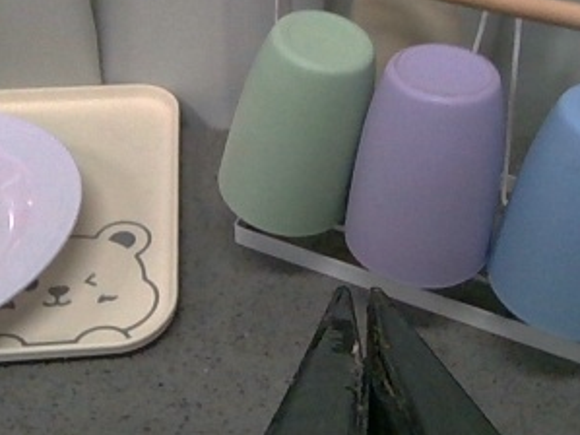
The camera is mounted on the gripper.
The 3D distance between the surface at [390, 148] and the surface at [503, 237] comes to 7.3 centimeters.
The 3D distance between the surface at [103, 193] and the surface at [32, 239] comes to 7.8 centimeters.
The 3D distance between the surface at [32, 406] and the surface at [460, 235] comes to 23.6 centimeters.
